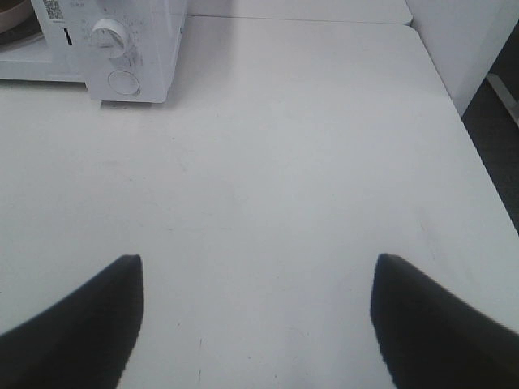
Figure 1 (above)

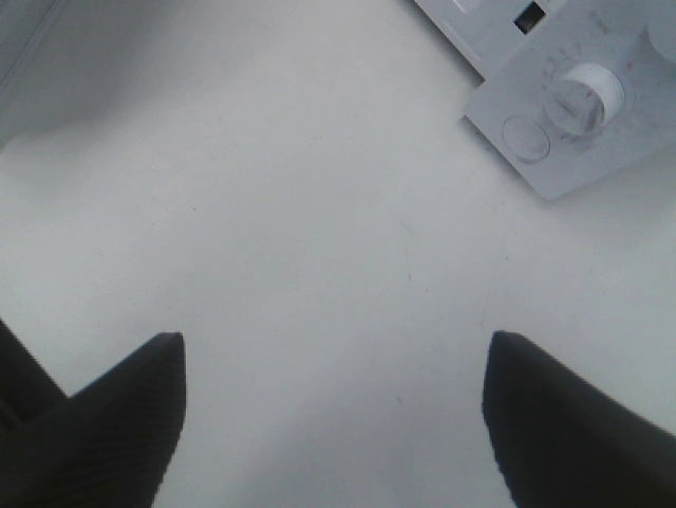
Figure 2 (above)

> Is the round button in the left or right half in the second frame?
right
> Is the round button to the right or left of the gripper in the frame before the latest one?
left
